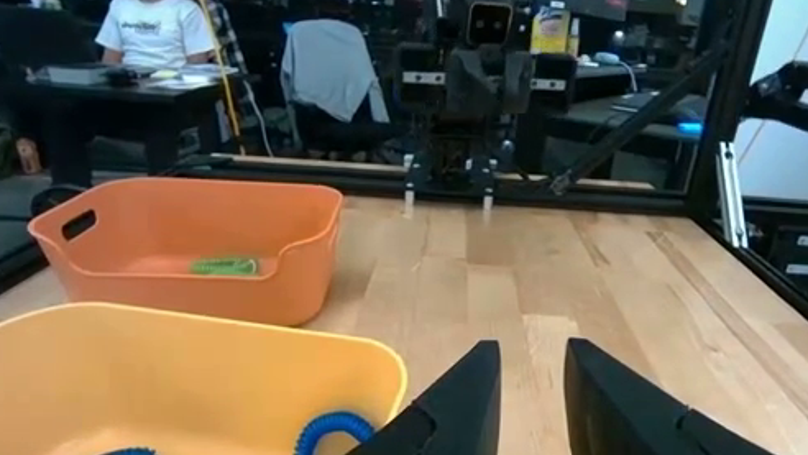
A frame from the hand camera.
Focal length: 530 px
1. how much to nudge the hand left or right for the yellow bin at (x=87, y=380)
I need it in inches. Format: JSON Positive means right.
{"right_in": -8.9}
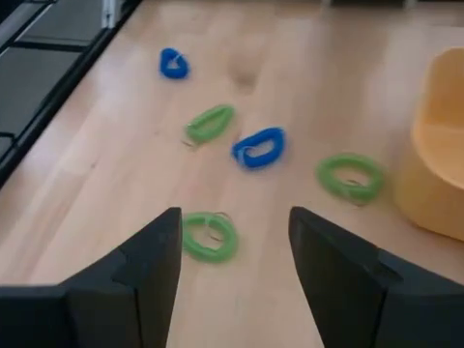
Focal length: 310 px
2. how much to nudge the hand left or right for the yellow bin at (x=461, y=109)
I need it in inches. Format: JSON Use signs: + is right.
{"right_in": 8.8}
